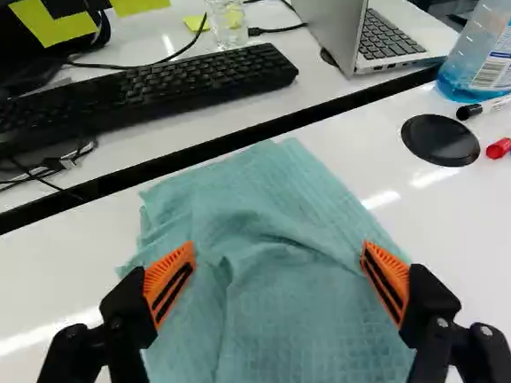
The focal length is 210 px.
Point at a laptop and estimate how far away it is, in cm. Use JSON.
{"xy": [372, 32], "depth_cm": 36.1}
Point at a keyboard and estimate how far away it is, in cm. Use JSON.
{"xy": [130, 97], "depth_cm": 27.6}
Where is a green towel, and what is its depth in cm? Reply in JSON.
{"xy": [278, 320], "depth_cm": 15.6}
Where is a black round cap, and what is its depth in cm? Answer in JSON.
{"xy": [439, 139], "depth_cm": 25.8}
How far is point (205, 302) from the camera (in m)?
0.166
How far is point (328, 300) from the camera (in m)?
0.161
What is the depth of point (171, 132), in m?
0.283
